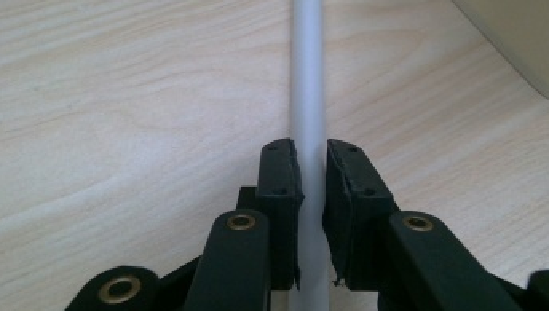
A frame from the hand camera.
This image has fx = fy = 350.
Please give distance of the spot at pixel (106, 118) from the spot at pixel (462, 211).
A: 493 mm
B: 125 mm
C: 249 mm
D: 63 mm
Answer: B
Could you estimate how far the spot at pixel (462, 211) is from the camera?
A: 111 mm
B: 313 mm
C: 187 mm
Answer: A
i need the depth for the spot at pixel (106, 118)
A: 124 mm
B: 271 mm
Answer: A
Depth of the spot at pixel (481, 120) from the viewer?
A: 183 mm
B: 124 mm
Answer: B
